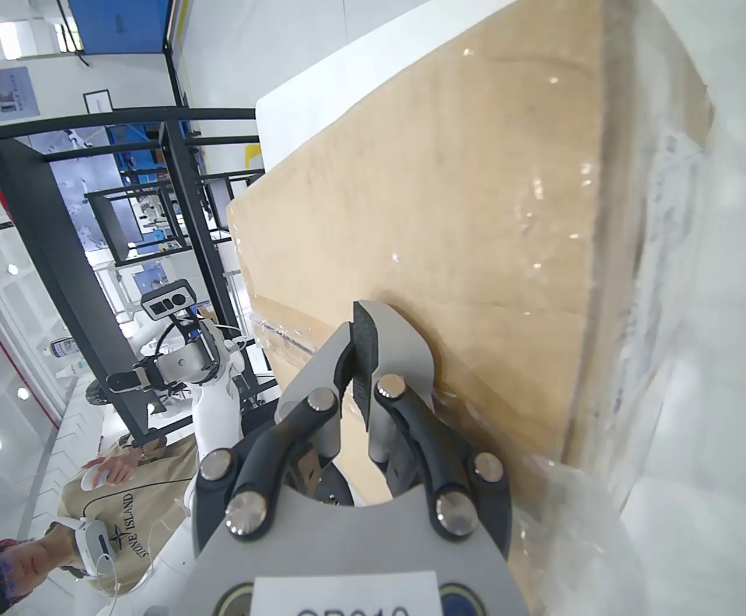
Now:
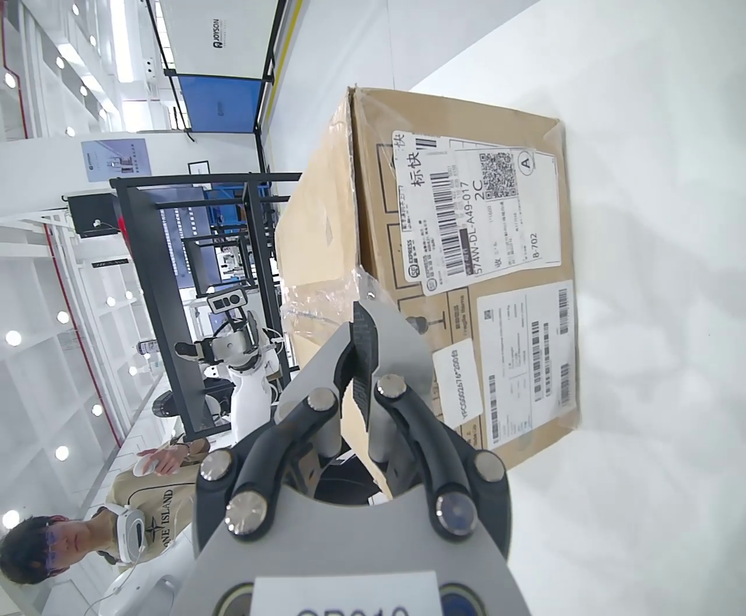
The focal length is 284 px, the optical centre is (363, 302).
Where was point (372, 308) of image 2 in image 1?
moved
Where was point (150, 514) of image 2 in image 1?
[111, 522]
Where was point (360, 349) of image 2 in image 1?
on the gripper
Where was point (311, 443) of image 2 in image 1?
on the gripper
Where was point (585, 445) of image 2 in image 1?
[646, 480]
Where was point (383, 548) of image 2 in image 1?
on the gripper
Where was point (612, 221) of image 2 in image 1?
out of view
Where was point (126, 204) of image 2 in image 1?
[1, 163]
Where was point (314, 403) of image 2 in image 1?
on the gripper
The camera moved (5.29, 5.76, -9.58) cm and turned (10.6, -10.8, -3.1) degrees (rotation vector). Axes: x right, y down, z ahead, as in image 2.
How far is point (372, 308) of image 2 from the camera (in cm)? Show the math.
Same point in image 1: it moved, so can't triangulate
Depth ≈ 10.8 cm
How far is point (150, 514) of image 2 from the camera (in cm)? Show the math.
Same point in image 1: (111, 522)
Lens distortion: too large to triangulate
Depth ≈ 80.1 cm
